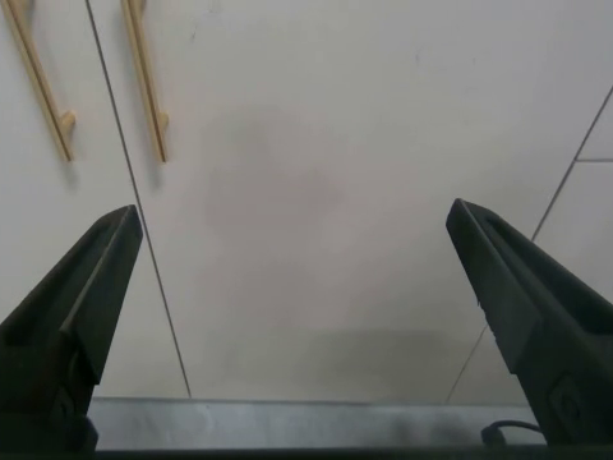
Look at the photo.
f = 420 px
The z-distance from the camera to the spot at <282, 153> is 358 millimeters.
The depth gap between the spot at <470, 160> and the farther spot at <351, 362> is 211 millimeters.
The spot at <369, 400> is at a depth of 665 millimeters.
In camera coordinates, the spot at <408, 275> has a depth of 471 millimeters.
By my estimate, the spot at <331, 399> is 660 millimeters from the camera.
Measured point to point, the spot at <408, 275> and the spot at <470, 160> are 148 millimeters apart.
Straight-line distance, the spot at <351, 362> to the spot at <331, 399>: 113 millimeters.
